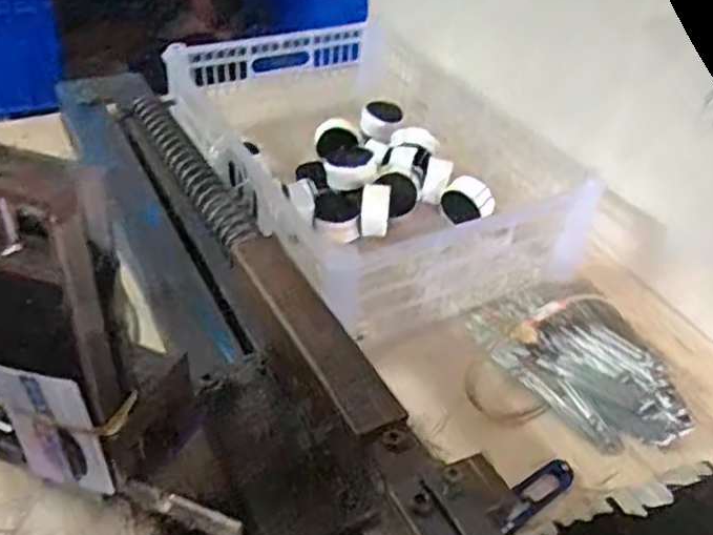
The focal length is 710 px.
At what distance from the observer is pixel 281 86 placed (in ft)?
2.697

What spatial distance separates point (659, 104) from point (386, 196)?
0.829 ft

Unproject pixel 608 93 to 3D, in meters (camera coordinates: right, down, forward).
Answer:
(0.231, -0.160, 0.650)

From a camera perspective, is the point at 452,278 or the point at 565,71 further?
the point at 565,71

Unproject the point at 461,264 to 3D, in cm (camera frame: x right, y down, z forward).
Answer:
(8.6, -0.3, 58.2)

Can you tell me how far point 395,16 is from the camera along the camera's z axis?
0.862m

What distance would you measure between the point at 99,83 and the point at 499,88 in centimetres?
45.2

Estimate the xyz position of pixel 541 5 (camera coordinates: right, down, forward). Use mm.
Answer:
(181, -256, 694)

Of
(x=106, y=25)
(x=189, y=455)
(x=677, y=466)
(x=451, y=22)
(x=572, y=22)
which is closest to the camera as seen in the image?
(x=189, y=455)

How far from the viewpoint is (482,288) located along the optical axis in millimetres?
625

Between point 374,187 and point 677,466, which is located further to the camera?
point 374,187

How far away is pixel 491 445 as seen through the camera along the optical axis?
20.74 inches

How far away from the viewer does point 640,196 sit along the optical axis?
649 millimetres

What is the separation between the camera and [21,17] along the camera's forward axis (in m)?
1.433

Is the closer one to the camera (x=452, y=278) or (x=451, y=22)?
(x=452, y=278)

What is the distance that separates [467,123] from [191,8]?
1.880m

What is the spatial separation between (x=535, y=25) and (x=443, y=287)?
30.5 centimetres

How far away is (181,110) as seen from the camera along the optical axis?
0.784 meters

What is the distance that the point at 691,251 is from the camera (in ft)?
2.034

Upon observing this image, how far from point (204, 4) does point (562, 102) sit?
1.926m

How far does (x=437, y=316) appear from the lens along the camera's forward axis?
2.023 feet

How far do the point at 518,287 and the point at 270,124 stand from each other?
1.224 ft

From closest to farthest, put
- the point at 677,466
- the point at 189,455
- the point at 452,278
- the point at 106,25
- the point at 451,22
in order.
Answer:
the point at 189,455 → the point at 677,466 → the point at 452,278 → the point at 451,22 → the point at 106,25
